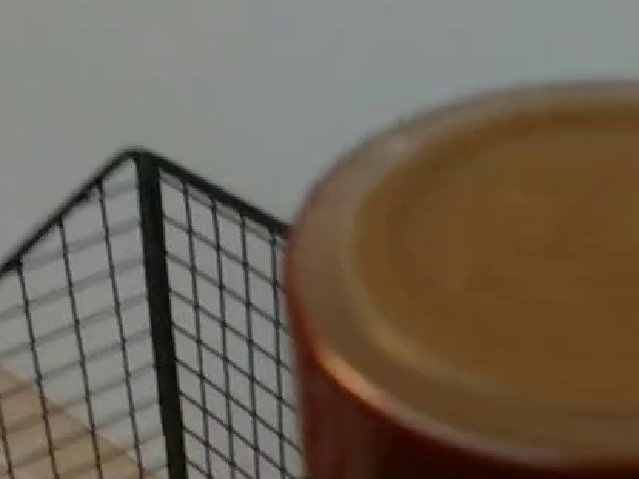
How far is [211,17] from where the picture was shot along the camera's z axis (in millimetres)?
501

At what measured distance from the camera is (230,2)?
1.599 ft

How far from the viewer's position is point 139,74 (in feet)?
1.811

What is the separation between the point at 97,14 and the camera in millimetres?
558

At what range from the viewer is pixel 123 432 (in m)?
0.743

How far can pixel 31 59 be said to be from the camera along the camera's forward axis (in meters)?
0.610

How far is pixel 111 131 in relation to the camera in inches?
23.06

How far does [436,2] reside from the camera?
0.405 meters

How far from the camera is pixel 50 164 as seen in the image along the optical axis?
2.088 feet
